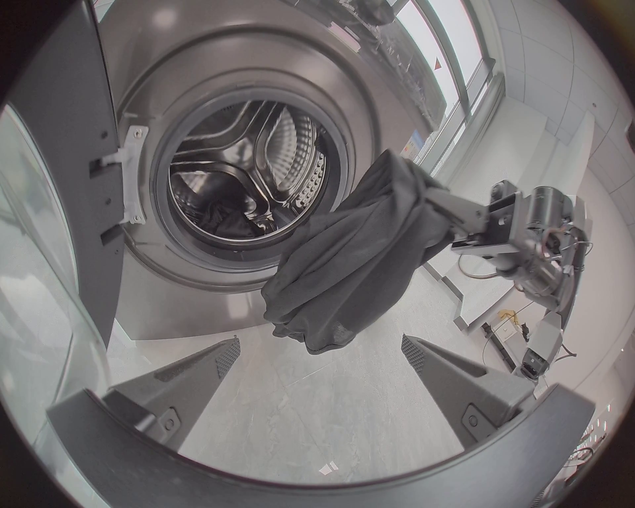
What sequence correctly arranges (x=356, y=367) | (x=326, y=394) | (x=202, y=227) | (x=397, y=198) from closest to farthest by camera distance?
(x=397, y=198) → (x=202, y=227) → (x=326, y=394) → (x=356, y=367)

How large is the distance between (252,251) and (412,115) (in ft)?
1.419

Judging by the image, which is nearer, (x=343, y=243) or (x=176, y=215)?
(x=343, y=243)

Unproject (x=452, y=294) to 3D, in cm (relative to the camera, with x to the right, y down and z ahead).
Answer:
(190.6, 57.7, 198.5)

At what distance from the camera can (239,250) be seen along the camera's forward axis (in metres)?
0.355

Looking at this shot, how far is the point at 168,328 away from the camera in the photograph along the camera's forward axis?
1.100 ft

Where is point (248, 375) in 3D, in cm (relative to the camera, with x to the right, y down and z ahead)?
(-20.2, 35.8, 42.0)

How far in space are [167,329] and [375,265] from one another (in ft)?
1.671

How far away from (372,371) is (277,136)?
3.046 ft

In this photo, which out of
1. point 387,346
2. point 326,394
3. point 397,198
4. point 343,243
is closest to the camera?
point 397,198

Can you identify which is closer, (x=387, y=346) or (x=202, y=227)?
(x=202, y=227)

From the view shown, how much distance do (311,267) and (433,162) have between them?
6.953 ft

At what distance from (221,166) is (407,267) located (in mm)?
511

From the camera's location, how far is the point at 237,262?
12.65 inches

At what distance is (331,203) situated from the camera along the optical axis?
0.336 meters

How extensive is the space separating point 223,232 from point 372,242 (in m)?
0.371

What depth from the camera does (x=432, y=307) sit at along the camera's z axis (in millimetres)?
1362

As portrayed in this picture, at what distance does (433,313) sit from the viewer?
129.3 centimetres

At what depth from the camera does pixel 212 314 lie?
1.251 ft

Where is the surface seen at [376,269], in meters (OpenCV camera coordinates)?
(0.056, 0.015, 0.156)

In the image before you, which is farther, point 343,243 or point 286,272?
point 286,272

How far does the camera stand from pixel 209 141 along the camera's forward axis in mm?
350

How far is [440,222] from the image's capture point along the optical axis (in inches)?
5.17
